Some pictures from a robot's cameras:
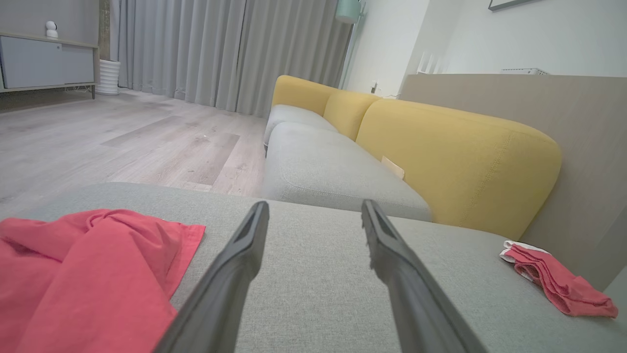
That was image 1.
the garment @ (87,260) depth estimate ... 18 cm
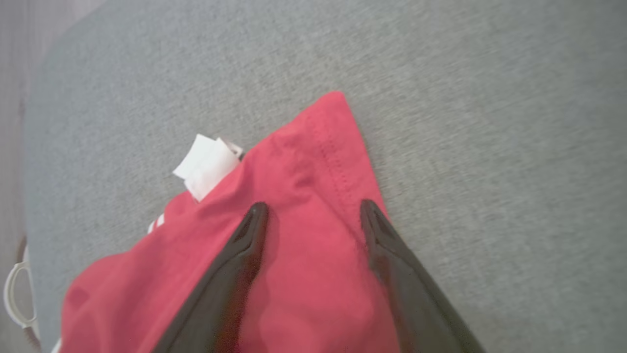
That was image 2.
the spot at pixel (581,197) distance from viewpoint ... 9 cm
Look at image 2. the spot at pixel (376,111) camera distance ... 11 cm
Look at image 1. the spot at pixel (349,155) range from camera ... 109 cm
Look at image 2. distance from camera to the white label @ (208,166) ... 11 cm
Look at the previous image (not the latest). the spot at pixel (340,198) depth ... 73 cm
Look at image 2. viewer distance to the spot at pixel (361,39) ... 12 cm
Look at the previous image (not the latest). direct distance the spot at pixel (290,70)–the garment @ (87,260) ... 380 cm
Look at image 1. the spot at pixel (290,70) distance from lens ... 353 cm
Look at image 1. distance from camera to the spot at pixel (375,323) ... 27 cm
